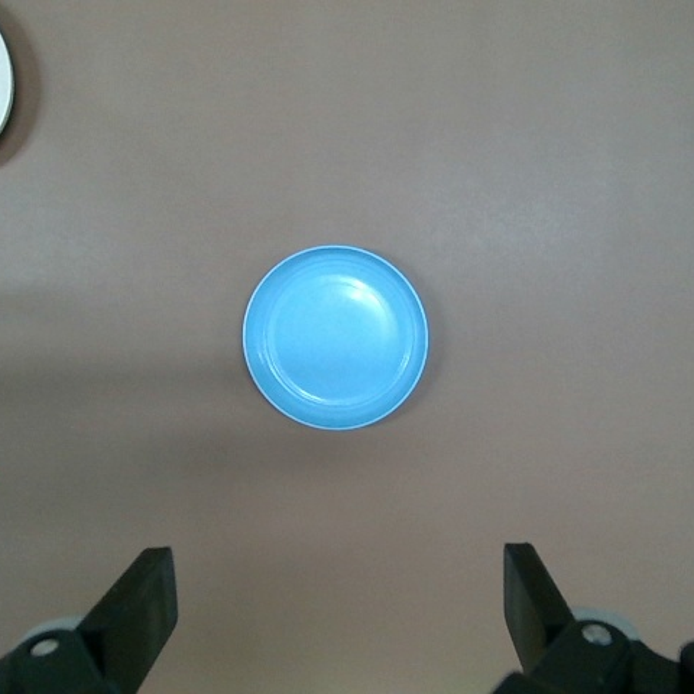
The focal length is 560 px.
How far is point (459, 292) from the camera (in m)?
0.605
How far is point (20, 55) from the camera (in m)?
0.597
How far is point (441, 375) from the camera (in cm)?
61.6
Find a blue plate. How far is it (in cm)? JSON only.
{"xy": [334, 326], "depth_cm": 60.9}
